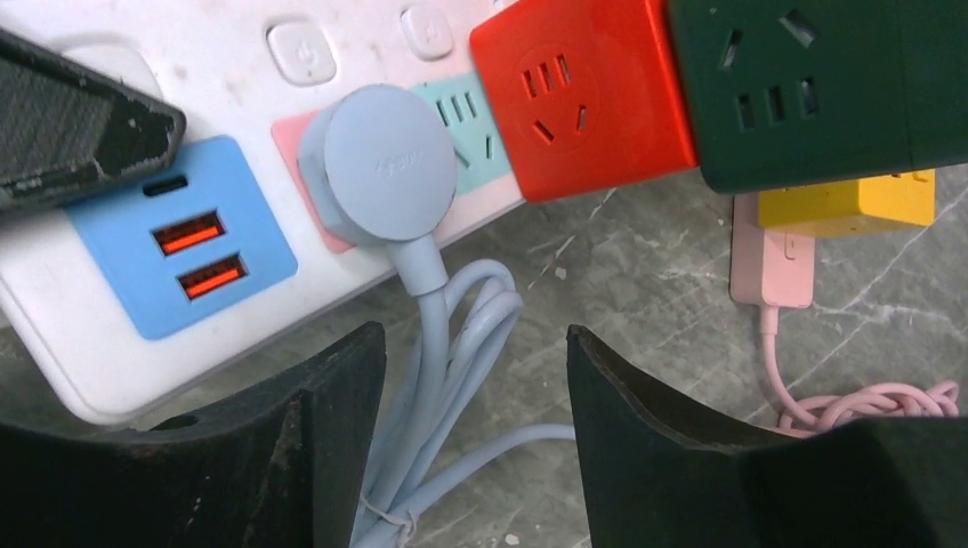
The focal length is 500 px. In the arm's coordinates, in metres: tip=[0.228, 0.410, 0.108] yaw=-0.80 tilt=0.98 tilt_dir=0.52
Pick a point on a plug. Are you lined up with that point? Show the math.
Plug: at (573, 57)
Where the gripper would land if lowered straight down: (473, 333)
Error right in the image ≈ 0.020 m
Error up in the image ≈ 0.075 m
Image right, in the arm's axes = (cos(yaw), sin(yaw)) = (cos(-0.80), sin(-0.80)) = (0.697, -0.717)
Image up, in the arm's axes = (-sin(yaw), cos(yaw)) = (0.717, 0.697)
Move = error right × image right + error up × image up = 0.020 × (0.697, -0.717) + 0.075 × (0.717, 0.697) = (0.068, 0.038) m
Goal = tip + move = (0.228, 0.410) + (0.068, 0.038) = (0.296, 0.448) m
Length of the move = √(0.068² + 0.038²) = 0.078 m
Lined up (within 0.02 m)? 0.078 ≥ 0.02, so no
